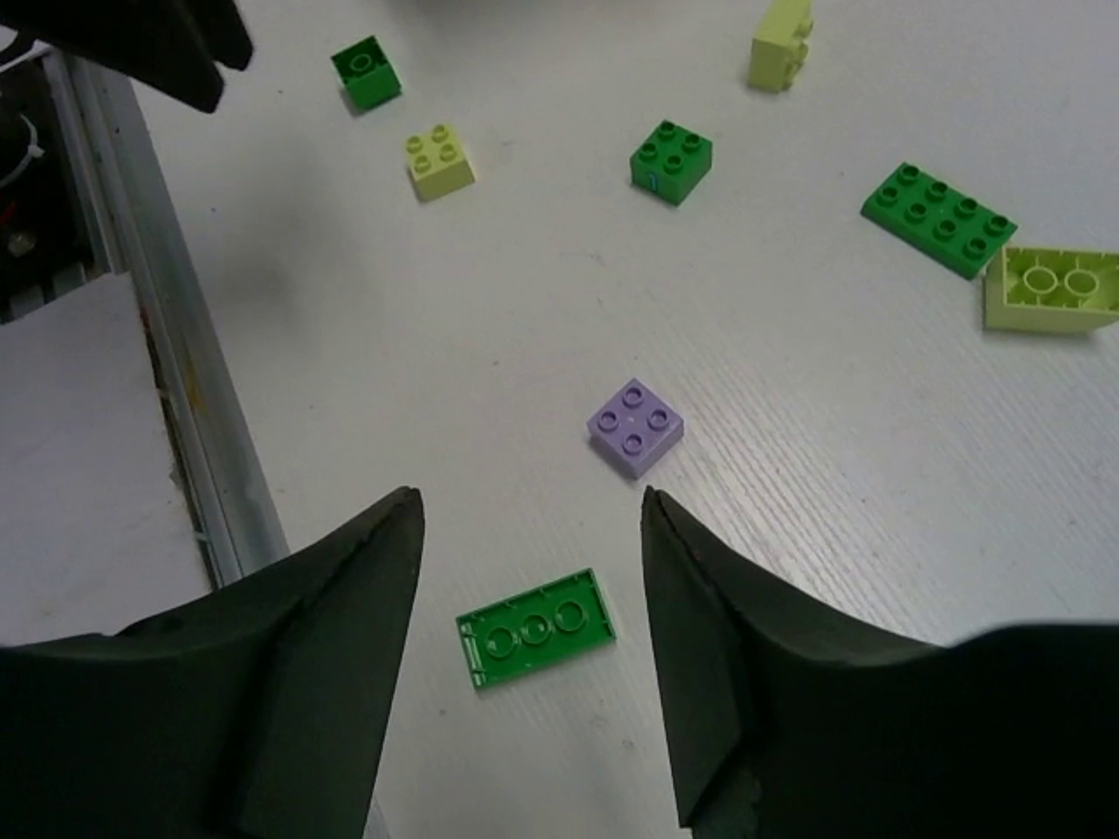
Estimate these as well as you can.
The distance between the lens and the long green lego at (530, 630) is 29.8 centimeters.
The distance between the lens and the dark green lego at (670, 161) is 35.7 centimeters.
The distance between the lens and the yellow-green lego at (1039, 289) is 30.7 centimeters.
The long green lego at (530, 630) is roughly 3.1 centimeters across.
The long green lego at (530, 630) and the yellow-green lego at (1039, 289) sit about 27.5 centimeters from each other.
